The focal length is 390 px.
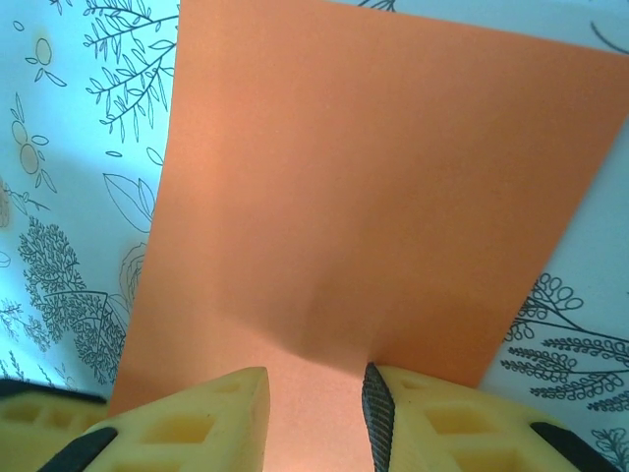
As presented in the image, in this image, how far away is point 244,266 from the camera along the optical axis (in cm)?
10.1

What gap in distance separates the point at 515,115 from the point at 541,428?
51 millimetres

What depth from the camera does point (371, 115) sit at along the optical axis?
7.4 centimetres

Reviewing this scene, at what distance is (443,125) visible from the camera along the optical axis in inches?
2.70

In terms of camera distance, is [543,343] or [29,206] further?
[29,206]

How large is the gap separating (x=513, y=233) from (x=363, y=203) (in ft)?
0.095

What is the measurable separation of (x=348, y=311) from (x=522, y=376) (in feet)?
0.123

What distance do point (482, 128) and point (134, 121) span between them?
94 mm

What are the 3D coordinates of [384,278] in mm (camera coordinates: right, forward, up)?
(14, 83, -9)

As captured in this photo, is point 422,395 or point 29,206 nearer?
point 422,395

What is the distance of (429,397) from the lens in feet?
0.235

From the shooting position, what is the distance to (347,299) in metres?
0.088

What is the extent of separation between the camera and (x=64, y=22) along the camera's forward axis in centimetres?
11.5

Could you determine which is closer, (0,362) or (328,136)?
(328,136)

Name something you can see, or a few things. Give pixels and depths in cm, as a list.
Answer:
- orange paper (373, 157): 7.6 cm

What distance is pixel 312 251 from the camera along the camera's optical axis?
0.293ft

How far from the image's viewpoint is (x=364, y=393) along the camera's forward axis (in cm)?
9.5

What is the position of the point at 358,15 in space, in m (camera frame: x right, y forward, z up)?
(0.008, 0.071, 0.041)
